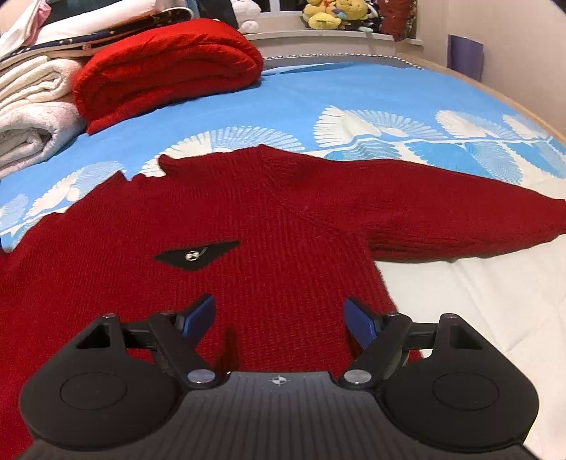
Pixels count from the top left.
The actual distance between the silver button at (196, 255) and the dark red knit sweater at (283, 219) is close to 9 cm.
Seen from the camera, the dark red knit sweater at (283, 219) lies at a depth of 26 cm.
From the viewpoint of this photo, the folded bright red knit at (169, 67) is 57 cm away.
